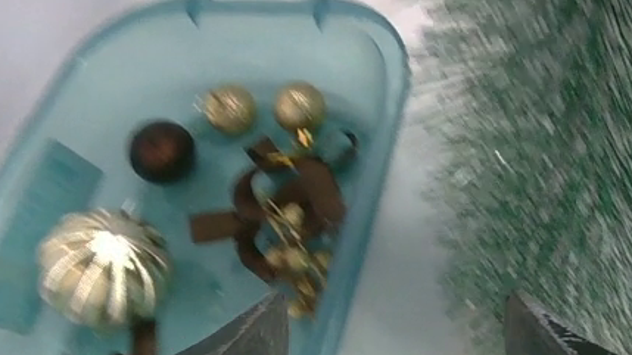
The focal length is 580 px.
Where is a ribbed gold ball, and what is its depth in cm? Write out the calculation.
Pixel: (298, 108)
Endpoints: (274, 106), (324, 106)
Size in pixels = 324 - 274 = 50 px
Real size: about 3.6 cm
Depth = focal length * real size / size in pixels = 580 * 3.6 / 50 = 41.8 cm
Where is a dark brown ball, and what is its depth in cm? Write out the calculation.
Pixel: (159, 145)
Endpoints: (162, 121), (162, 183)
Size in pixels = 183 - 121 = 62 px
Real size: about 4.4 cm
Depth = focal length * real size / size in pixels = 580 * 4.4 / 62 = 41.2 cm
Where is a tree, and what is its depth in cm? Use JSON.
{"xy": [622, 33], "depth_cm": 14.0}
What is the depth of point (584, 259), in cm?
20.2
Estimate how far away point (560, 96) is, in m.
0.159
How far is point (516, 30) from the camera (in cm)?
15.2
